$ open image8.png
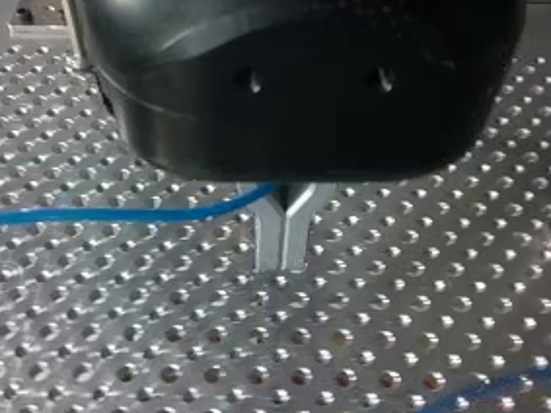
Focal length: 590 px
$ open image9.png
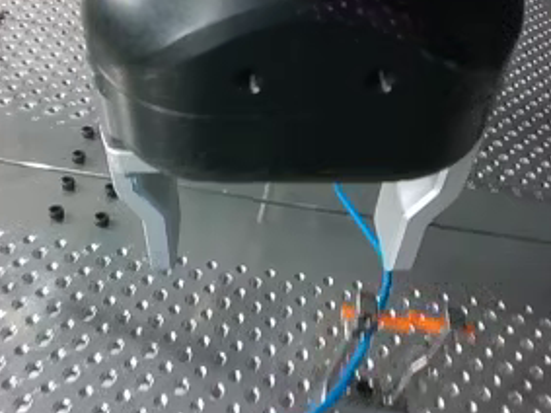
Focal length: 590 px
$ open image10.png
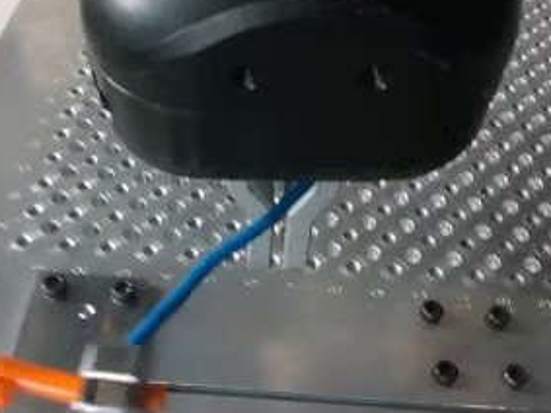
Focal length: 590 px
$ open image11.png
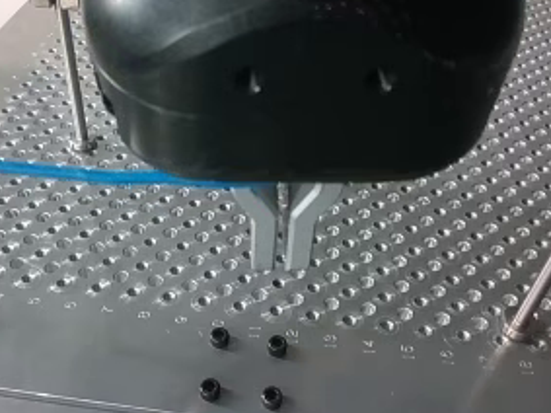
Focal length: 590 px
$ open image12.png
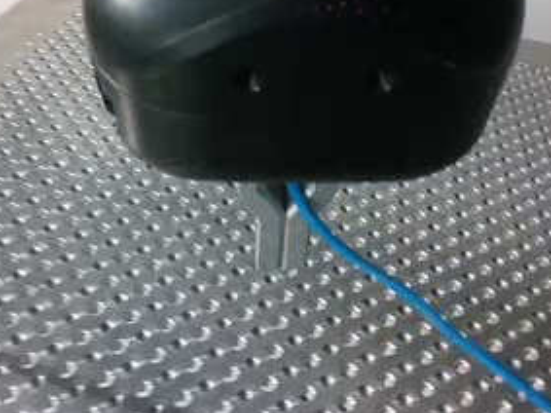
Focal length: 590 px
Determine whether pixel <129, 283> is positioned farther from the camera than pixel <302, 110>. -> Yep.
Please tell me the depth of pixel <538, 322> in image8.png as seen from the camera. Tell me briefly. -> Pixel <538, 322> in image8.png sits 29.6 centimetres from the camera.
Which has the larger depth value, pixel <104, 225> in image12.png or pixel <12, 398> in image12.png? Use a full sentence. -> Of pixel <104, 225> in image12.png and pixel <12, 398> in image12.png, the one farther from the camera is pixel <104, 225> in image12.png.
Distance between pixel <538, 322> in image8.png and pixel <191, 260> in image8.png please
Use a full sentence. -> The actual distance between pixel <538, 322> in image8.png and pixel <191, 260> in image8.png is close to 17.3 centimetres.
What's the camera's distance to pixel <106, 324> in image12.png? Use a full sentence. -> The distance from the camera to pixel <106, 324> in image12.png comes out to 31.5 centimetres.
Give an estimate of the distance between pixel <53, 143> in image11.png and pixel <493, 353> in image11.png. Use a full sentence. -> Taking depth into account, pixel <53, 143> in image11.png and pixel <493, 353> in image11.png are 32.0 centimetres apart.
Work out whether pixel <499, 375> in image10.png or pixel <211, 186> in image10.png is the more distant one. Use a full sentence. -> As for pixel <499, 375> in image10.png and pixel <211, 186> in image10.png, the farther away is pixel <211, 186> in image10.png.
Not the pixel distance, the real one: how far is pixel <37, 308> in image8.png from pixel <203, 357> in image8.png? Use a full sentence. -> Measured in 3D, the distance from pixel <37, 308> in image8.png to pixel <203, 357> in image8.png is 8.6 centimetres.
